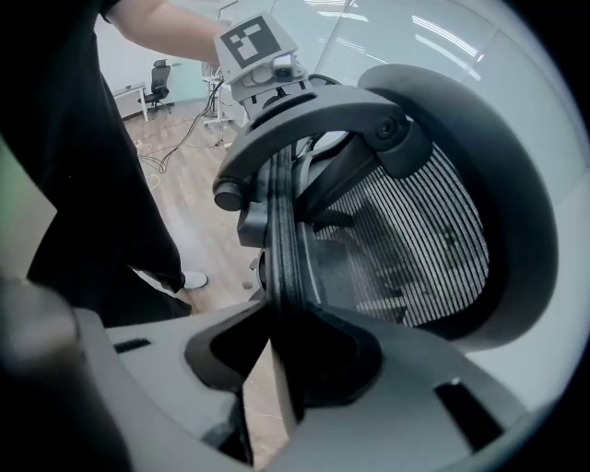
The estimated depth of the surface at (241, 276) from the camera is 1014 millimetres.
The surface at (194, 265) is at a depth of 923 millimetres.
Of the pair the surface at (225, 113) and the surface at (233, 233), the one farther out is the surface at (225, 113).
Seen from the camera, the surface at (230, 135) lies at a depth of 1824 millimetres.
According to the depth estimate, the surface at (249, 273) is 1045 millimetres from the camera.
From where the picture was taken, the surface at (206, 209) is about 1162 millimetres away.
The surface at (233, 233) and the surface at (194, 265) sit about 417 millimetres from each other.
